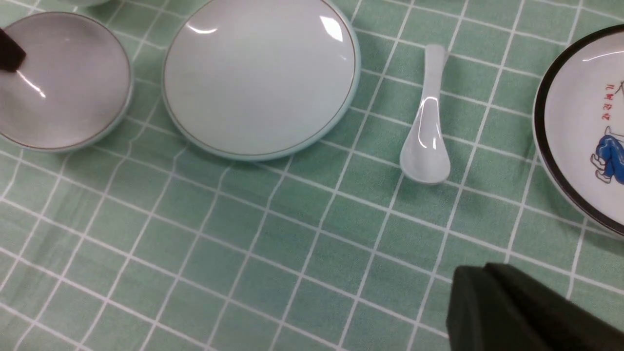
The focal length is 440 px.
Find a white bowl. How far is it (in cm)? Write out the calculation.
Position in the image: (261, 76)
Endpoints: (164, 80), (358, 80)
Apparent size = 358 − 164 = 194 px
True size ≈ 17.8 cm
Distance = focal length × true size ÷ apparent size = 440 × 17.8 ÷ 194 = 40.4 cm
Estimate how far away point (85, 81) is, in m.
0.423
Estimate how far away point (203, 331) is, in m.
0.352
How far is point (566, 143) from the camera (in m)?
0.359
